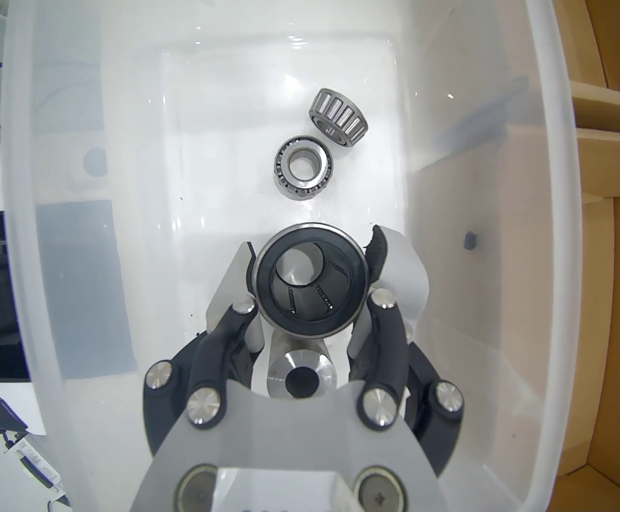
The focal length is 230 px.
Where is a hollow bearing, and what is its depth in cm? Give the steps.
Position in the image: (334, 114)
Edges: (315, 98), (361, 137)
Size in pixels = √((361 − 315)² + (137 − 98)²) = 60 px
True size ≈ 3.5 cm
Depth = focal length × true size ÷ size in pixels = 230 × 3.5 ÷ 60 = 13.4 cm
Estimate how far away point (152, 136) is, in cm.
15.1
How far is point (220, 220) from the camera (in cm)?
15.7
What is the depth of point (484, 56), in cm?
9.5
